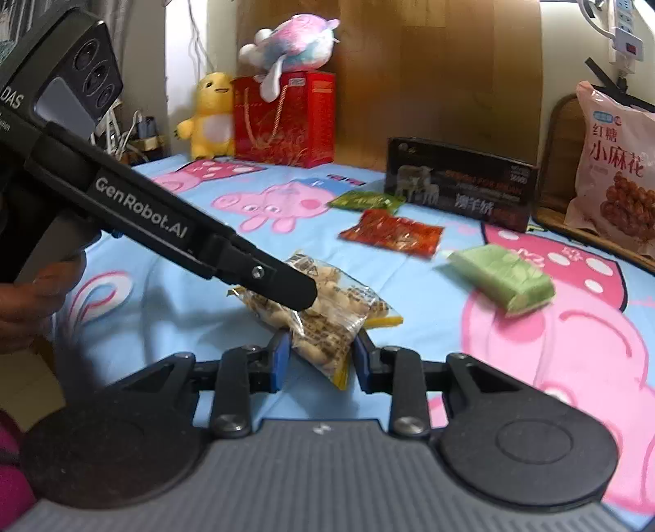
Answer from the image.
How much further from the camera does pixel (252, 168) appear to be than pixel (354, 352) (m)?
0.427 m
Checking: how far is pixel (175, 43) from my camera right now (m)?
0.639 m
Camera distance of pixel (265, 117) (m)?
0.564 m
Please tell me the depth of pixel (378, 243) as seen from the camera. Give it in m.
0.268 m
